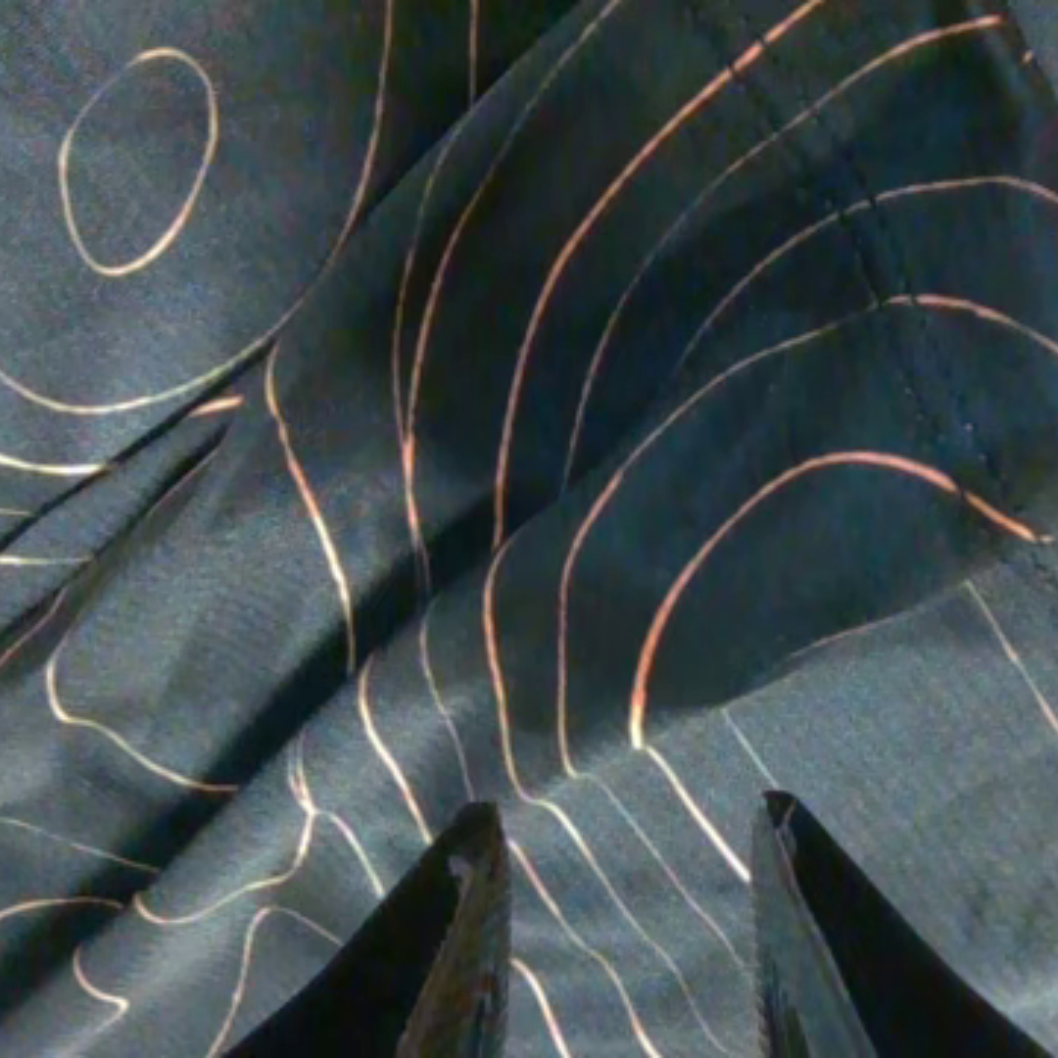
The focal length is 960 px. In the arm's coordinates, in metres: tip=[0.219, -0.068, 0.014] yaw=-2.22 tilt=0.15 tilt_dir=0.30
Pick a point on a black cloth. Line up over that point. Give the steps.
Black cloth: pixel (609, 412)
Going straight down, the gripper lands at: (651, 722)
Gap right in the image ~ -0.004 m
Gap up in the image ~ 0.041 m
Image right, in the arm's axes = (cos(yaw), sin(yaw)) = (cos(-2.22), sin(-2.22)) = (-0.605, -0.797)
Image up, in the arm's axes = (-sin(yaw), cos(yaw)) = (0.797, -0.605)
Move = gap right * image right + gap up * image up = -0.004 * (-0.605, -0.797) + 0.041 * (0.797, -0.605) = (0.035, -0.022) m
New position = tip + move = (0.219, -0.068) + (0.035, -0.022) = (0.254, -0.090) m
Length of the move = sqrt(0.035**2 + (-0.022)**2) = 0.041 m
Lined up before moving (within 0.02 m)? 0.041 >= 0.02, so no
